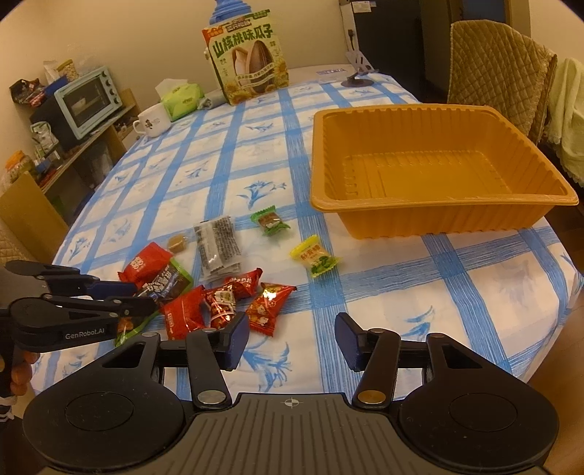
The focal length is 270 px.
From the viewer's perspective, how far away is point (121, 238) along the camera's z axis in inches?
14.37

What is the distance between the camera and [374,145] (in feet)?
1.142

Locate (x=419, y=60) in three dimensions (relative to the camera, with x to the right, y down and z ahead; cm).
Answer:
(55.1, -82.5, 86.0)

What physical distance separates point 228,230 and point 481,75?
92.6 cm

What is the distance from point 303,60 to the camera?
1144 mm

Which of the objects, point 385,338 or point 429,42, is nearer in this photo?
point 385,338

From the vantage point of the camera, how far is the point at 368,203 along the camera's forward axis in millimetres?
198

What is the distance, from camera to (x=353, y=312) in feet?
0.701

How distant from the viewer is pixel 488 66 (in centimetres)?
53.5

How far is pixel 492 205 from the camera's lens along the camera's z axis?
19.0 cm

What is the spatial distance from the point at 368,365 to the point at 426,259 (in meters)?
0.190

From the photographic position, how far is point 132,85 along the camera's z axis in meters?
1.157

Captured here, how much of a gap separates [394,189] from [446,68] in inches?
114.53

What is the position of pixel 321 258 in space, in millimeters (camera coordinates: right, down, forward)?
(27, 5, 242)

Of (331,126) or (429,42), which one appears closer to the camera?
(331,126)

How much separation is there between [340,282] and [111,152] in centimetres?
145.4

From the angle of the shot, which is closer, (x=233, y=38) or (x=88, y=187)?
(x=233, y=38)

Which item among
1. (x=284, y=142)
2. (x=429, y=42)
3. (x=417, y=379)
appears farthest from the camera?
(x=429, y=42)

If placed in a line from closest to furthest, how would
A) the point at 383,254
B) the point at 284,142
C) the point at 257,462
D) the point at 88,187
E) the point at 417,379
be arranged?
the point at 257,462
the point at 417,379
the point at 383,254
the point at 284,142
the point at 88,187

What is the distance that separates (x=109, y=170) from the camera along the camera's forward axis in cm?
116.5

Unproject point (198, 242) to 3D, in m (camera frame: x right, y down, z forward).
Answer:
(-0.099, -0.011, 0.281)

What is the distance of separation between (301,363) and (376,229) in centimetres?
13.6

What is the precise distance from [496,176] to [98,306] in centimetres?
45.9
